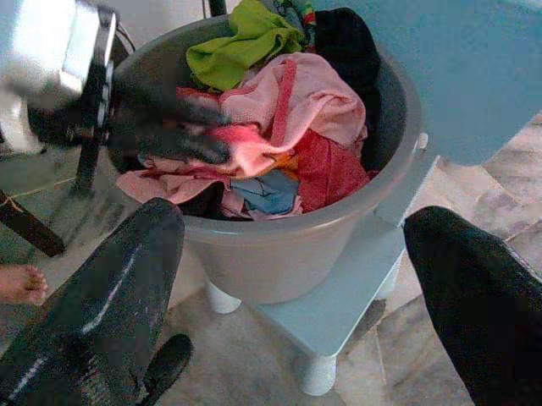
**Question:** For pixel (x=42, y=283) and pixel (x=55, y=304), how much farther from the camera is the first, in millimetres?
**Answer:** 822 millimetres.

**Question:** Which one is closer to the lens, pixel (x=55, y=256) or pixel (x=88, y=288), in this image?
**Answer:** Pixel (x=88, y=288).

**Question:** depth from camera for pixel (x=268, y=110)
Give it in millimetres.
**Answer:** 337 millimetres.

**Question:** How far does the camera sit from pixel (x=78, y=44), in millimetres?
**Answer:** 161 millimetres.

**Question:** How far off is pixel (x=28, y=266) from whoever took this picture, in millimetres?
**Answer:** 901 millimetres.

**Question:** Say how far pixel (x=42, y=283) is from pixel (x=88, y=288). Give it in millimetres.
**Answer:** 1014 millimetres.

